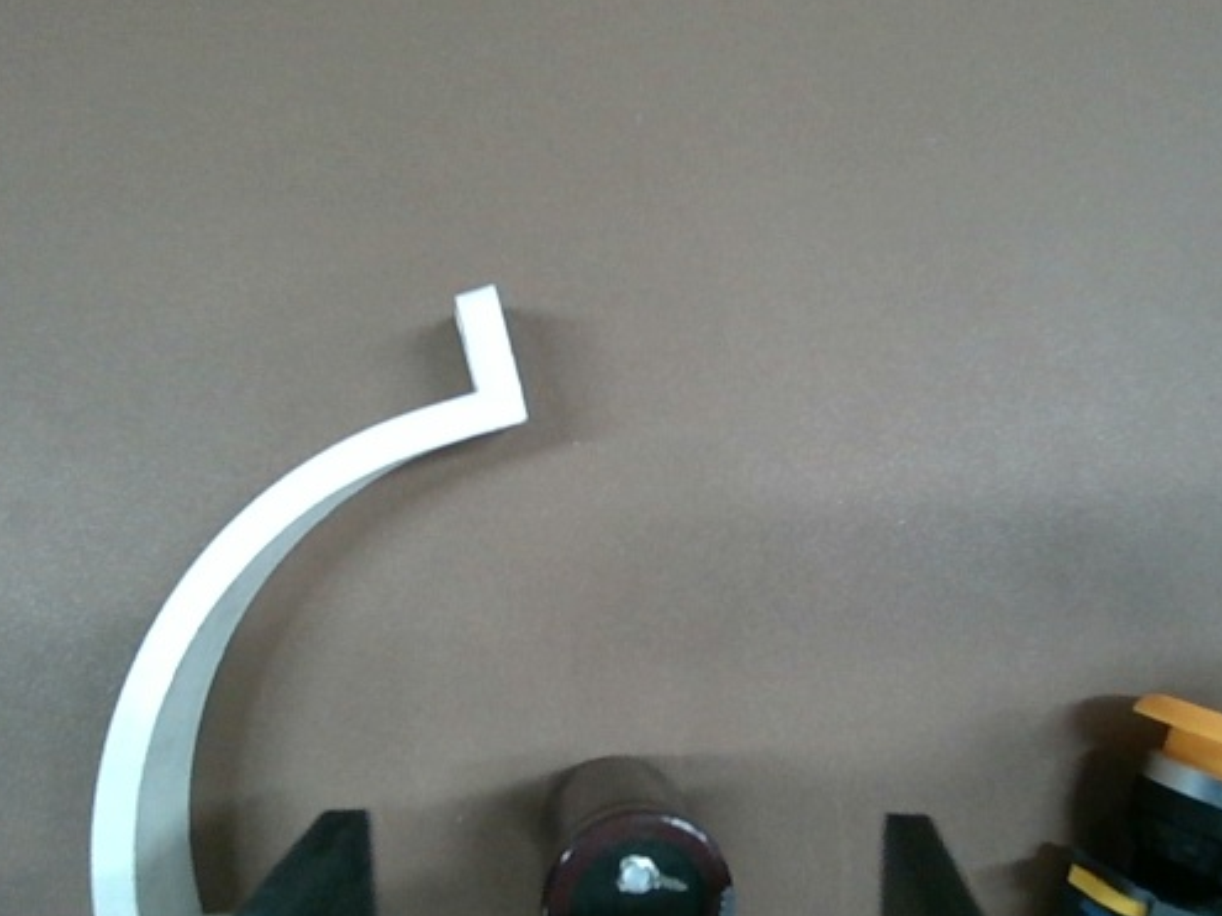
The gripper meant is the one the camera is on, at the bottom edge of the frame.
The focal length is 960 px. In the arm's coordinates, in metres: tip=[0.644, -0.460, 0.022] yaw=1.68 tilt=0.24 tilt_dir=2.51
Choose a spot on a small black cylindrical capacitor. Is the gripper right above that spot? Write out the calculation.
Small black cylindrical capacitor: pixel (638, 897)
Spot straight below the gripper: (626, 876)
Gap right in the image ≈ -0.001 m
Gap up in the image ≈ 0.002 m
Image right, in the arm's axes = (cos(yaw), sin(yaw)) = (cos(1.68), sin(1.68)) = (-0.109, 0.994)
Image up, in the arm's axes = (-sin(yaw), cos(yaw)) = (-0.994, -0.109)
Move = gap right × image right + gap up × image up = -0.001 × (-0.109, 0.994) + 0.002 × (-0.994, -0.109) = (-0.002, -0.001) m
Target = tip + move = (0.644, -0.460) + (-0.002, -0.001) = (0.642, -0.461) m
Length of the move = √((-0.002)² + (-0.001)²) = 0.002 m
Lined up (within 0.02 m)? 0.002 < 0.02, so yes
